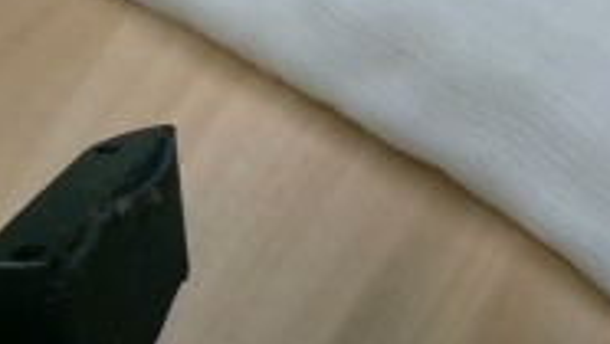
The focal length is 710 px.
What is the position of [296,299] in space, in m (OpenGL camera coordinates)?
(-0.001, -0.025, -0.136)

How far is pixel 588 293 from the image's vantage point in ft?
0.426

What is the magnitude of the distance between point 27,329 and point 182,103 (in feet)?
0.312

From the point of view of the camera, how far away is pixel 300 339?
0.133m

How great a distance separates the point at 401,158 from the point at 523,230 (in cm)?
2.9

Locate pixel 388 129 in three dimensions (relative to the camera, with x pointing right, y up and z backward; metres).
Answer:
(0.018, 0.009, -0.152)

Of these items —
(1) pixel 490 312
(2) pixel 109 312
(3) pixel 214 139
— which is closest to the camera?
(2) pixel 109 312

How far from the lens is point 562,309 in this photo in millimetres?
129

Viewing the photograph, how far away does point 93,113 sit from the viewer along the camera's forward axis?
163 mm

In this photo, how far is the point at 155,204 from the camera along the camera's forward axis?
0.091m

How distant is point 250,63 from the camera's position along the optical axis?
0.165 meters

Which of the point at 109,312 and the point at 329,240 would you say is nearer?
the point at 109,312

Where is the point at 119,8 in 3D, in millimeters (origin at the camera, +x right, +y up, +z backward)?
(-44, 39, -177)

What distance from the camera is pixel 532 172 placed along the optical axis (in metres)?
0.143

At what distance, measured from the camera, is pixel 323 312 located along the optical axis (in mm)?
135

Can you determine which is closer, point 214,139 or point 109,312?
point 109,312

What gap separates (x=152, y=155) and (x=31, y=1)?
0.347ft

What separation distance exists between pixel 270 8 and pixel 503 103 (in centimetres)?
5.9

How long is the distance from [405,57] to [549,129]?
3.6cm

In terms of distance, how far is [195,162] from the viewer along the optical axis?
0.154 meters

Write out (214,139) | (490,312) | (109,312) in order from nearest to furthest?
1. (109,312)
2. (490,312)
3. (214,139)

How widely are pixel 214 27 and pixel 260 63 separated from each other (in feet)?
0.051

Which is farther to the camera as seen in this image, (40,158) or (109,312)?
(40,158)
